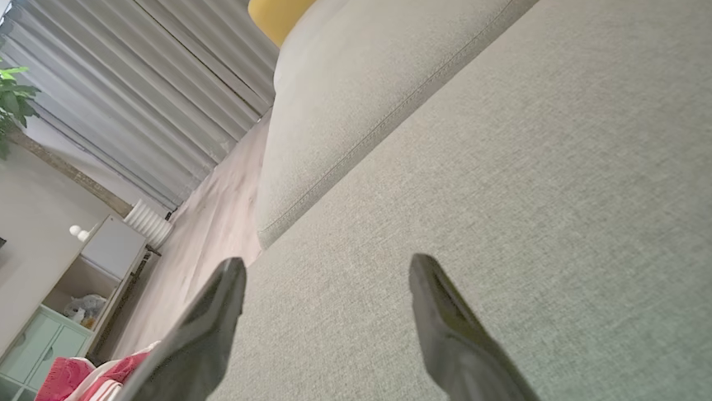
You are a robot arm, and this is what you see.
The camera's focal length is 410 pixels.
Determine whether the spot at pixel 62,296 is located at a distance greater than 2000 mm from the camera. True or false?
True.
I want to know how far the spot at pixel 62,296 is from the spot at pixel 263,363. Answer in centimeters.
293.8
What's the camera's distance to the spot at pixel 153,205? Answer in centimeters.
389.9
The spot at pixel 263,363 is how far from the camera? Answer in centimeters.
27.7
